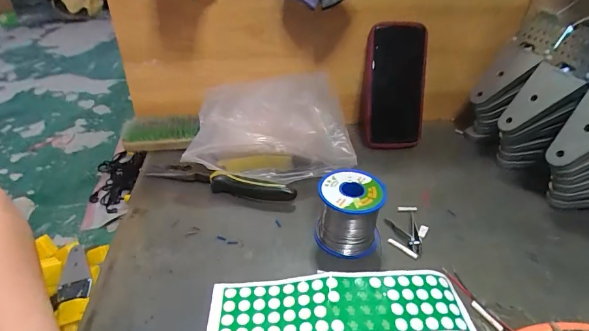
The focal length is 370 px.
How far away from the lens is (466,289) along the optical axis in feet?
1.12

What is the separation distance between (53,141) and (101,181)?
632 mm

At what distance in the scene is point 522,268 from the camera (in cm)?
36.3

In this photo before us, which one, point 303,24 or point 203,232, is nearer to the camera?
point 203,232

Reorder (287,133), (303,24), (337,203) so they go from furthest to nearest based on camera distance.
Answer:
1. (303,24)
2. (287,133)
3. (337,203)

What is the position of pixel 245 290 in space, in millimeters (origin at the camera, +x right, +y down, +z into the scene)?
(-44, 113, 332)

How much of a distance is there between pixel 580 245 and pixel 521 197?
0.273 ft

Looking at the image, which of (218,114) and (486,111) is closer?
(218,114)

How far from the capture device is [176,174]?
0.47 metres

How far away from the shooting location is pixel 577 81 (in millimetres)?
428

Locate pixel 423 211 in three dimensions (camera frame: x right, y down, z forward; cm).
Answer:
(15.1, 5.4, 43.5)

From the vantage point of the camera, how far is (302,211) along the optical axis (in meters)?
0.44

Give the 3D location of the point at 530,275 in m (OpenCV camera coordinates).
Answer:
(0.227, 0.106, 0.356)

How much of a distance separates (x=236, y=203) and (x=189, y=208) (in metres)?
0.05

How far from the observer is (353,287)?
328 mm

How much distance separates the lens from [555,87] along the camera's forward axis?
0.44 metres

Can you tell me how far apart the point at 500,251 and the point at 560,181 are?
0.12 metres

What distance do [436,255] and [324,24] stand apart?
1.089 feet

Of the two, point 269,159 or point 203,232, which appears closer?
point 203,232

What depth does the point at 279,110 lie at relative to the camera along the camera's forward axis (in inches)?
19.27

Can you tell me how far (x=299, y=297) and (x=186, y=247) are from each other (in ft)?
0.43

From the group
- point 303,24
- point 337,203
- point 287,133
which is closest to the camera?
point 337,203

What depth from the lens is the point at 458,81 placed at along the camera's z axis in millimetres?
605
